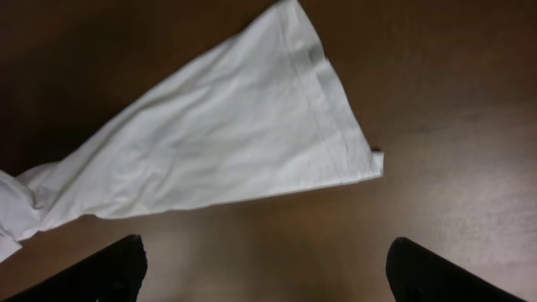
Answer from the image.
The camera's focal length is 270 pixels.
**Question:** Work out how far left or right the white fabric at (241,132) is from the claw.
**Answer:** Around 3.4 cm left.

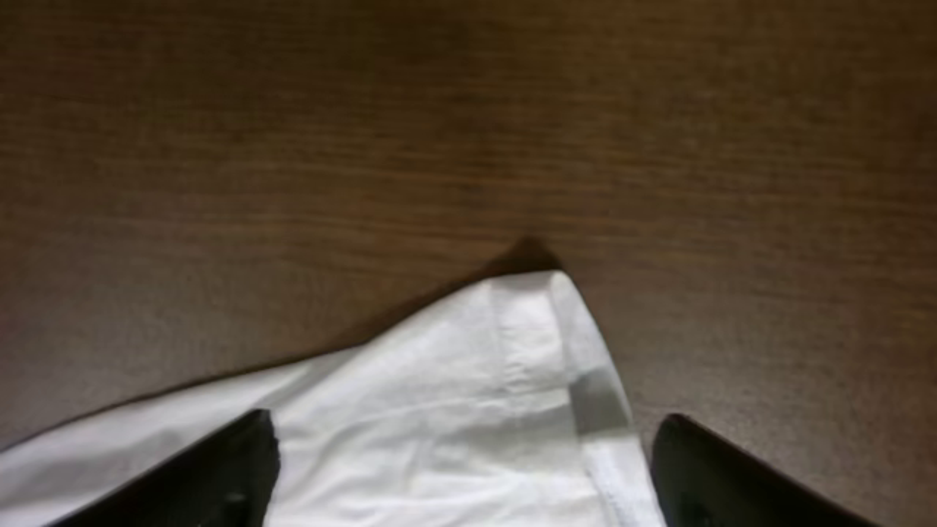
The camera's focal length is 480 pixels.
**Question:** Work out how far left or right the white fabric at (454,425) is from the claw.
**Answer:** Around 0.4 cm left.

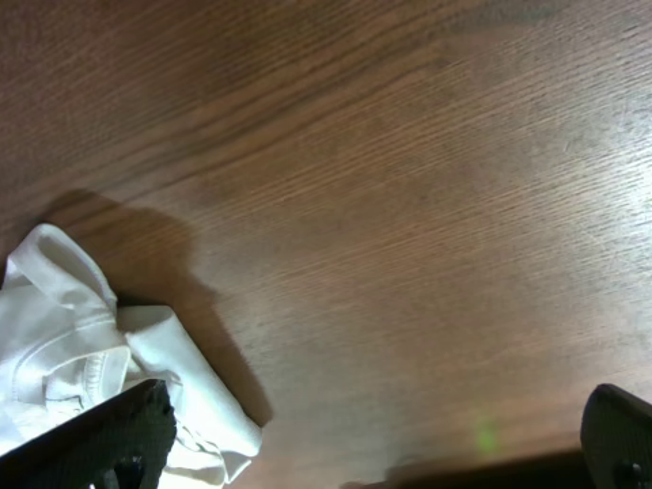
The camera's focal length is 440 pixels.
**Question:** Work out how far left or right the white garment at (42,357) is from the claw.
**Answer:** Around 19.8 cm left.

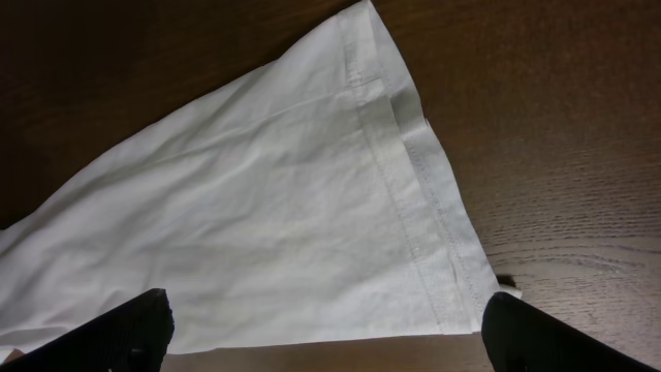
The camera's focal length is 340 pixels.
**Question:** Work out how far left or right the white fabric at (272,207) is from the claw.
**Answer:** Around 4.2 cm left.

